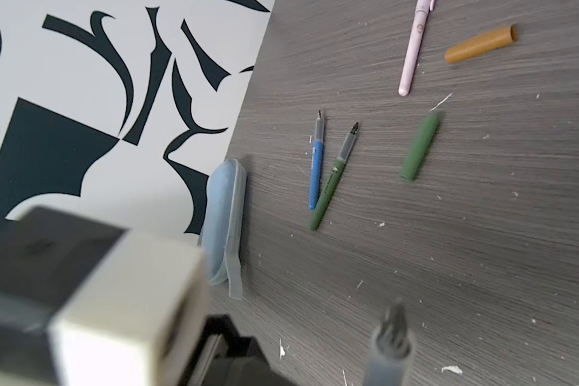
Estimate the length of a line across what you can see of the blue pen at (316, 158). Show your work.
Actual size: about 12.3 cm
Edge pixels: (313, 209), (319, 110)
Apparent size = sqrt((319 - 313)^2 + (209 - 110)^2) = 99 px
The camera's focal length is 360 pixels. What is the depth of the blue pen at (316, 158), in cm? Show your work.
Depth = focal length * actual size / apparent size = 360 * 12.3 / 99 = 44.7 cm
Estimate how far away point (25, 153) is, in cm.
53.9
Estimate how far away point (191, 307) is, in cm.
9.6
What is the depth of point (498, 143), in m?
0.280
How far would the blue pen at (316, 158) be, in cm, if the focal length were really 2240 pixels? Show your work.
Depth = focal length * actual size / apparent size = 2240 * 12.3 / 99 = 278.3 cm
